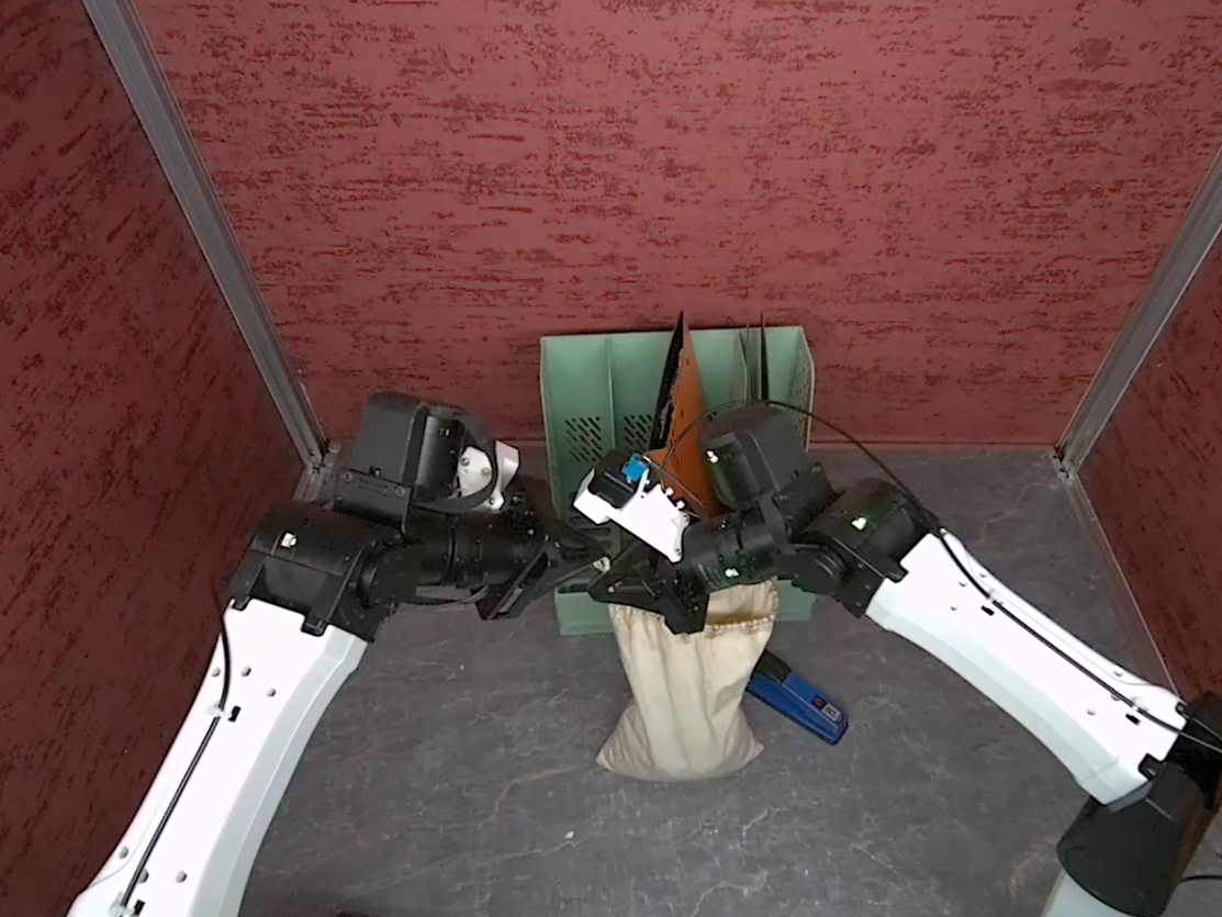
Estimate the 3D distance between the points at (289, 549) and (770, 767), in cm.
63.9
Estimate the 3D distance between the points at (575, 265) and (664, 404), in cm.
28.5
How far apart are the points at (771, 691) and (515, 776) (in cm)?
31.2
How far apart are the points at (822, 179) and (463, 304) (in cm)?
49.0
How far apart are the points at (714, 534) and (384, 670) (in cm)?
56.6
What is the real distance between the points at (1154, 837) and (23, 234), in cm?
97.0
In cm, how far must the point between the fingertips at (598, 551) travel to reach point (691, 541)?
8.8
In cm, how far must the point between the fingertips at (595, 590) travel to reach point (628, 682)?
10.8
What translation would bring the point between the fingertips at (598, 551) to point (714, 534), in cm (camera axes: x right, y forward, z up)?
9.3, -5.5, 1.6
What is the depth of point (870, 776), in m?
0.909
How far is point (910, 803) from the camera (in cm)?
88.8
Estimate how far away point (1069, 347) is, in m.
1.126
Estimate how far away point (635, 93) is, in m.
0.858
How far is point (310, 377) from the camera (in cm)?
117.6
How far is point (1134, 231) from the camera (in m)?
0.992
